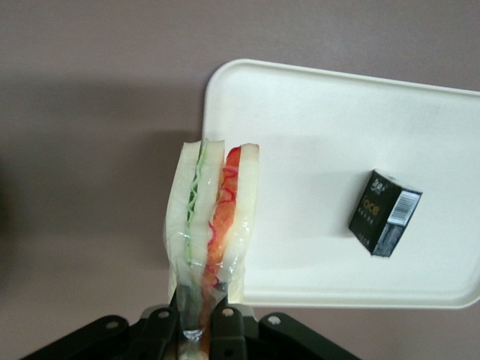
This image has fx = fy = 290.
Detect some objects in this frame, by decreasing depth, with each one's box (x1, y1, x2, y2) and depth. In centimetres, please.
- white tray: [203, 60, 480, 308], 29.3 cm
- small black box: [349, 170, 422, 256], 27.9 cm

